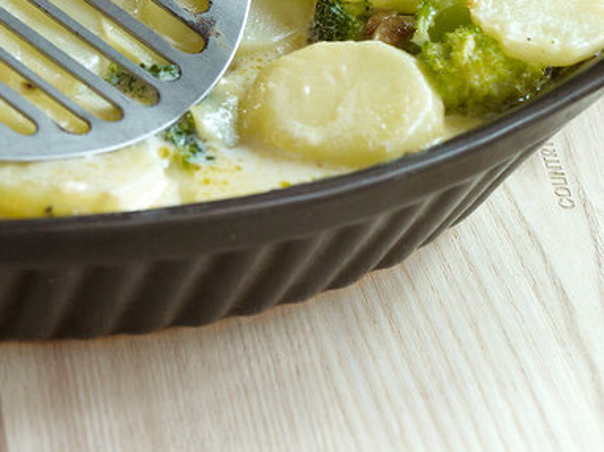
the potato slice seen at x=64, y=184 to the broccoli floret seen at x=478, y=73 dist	9.8 centimeters.
